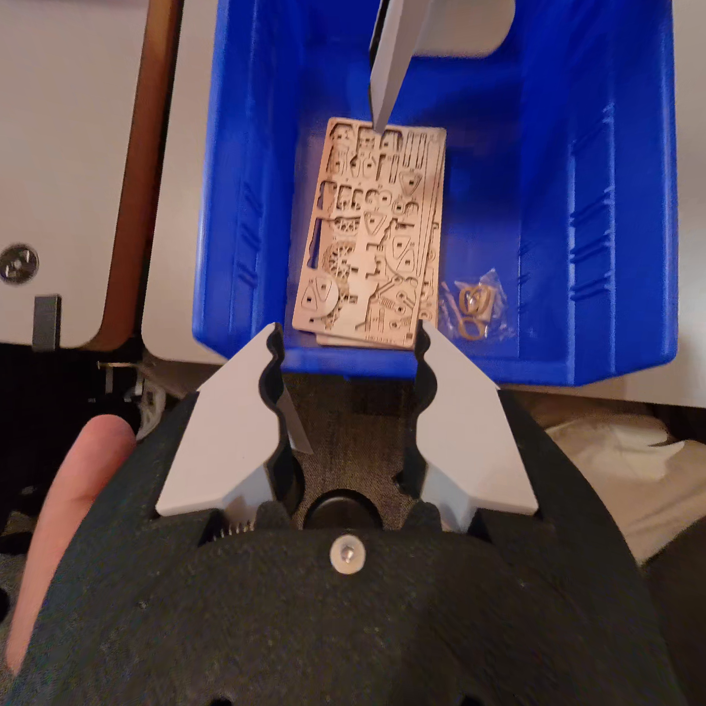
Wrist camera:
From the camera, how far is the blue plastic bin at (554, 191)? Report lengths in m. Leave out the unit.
0.198
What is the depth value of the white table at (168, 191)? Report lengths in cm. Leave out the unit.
24.7
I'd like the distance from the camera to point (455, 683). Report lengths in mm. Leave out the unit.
38
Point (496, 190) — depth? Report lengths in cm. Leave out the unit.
23.6
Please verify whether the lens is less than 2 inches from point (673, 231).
no
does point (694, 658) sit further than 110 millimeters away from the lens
yes
